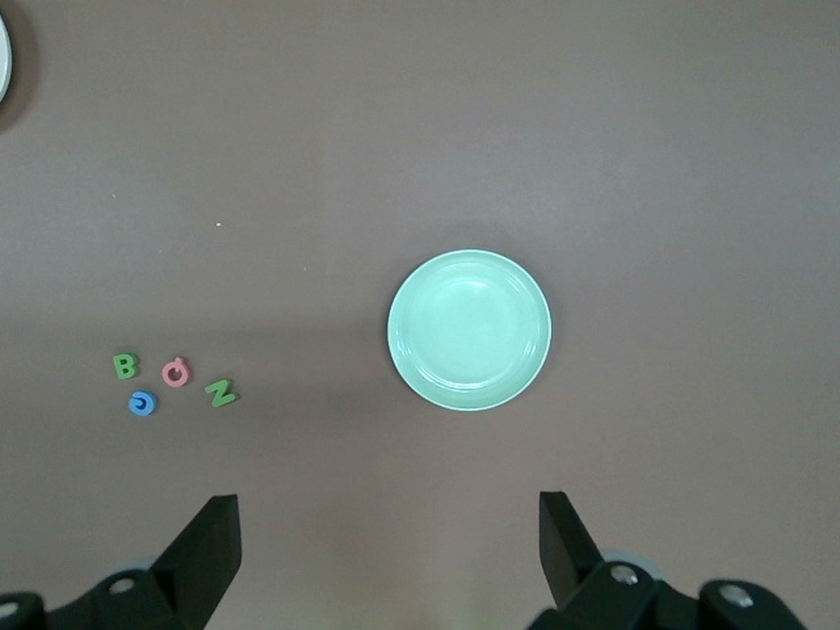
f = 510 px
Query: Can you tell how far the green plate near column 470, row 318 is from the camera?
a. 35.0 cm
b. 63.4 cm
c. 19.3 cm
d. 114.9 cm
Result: b
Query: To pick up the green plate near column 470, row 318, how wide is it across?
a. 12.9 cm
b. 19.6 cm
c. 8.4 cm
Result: b
